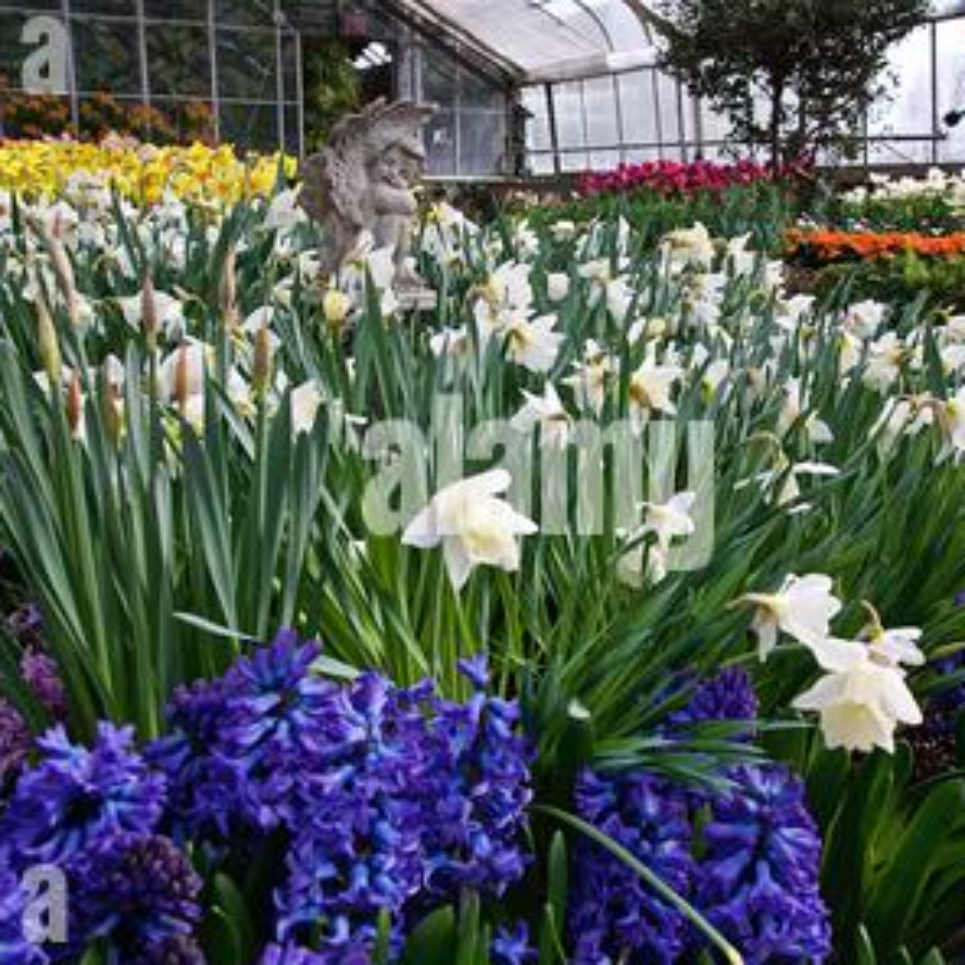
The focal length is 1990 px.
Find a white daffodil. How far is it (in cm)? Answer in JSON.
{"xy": [471, 526], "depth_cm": 134.7}
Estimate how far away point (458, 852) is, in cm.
133.2
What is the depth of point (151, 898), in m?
1.221
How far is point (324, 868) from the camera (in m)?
1.269
